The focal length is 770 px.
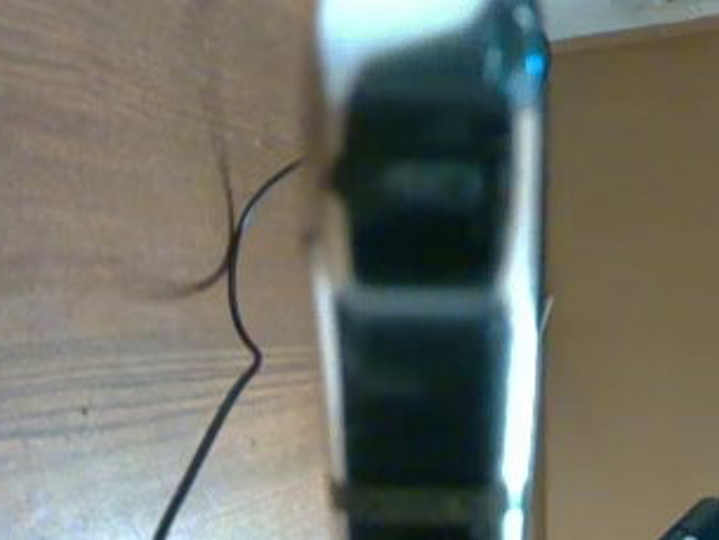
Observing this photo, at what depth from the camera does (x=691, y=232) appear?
0.94 m

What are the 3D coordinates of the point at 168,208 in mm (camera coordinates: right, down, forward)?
(-107, -34, 460)

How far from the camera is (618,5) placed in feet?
2.95

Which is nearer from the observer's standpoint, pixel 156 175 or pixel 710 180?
pixel 156 175

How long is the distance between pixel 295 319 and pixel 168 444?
14.3cm

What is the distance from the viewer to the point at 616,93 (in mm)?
1003

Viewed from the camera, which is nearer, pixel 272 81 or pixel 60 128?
pixel 60 128

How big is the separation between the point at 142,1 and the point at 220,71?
0.07m

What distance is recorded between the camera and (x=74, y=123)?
1.335 ft

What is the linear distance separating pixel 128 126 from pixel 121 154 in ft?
0.06

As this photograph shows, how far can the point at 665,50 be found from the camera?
38.22 inches

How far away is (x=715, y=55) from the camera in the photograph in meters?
0.94

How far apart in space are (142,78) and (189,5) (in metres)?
0.06

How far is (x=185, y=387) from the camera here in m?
0.47

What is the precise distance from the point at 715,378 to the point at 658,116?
0.35m

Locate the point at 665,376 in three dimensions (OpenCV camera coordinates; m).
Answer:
(0.399, 0.138, 0.950)

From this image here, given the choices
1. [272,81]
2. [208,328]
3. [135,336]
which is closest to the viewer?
[135,336]

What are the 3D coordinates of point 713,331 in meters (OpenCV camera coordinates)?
(0.449, 0.077, 0.921)

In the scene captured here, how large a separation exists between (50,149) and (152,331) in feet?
0.36

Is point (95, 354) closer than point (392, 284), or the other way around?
point (392, 284)

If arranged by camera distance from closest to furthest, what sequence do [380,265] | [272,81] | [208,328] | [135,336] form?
[380,265]
[135,336]
[208,328]
[272,81]

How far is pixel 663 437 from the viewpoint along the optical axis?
947 mm

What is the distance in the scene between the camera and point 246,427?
1.670 ft
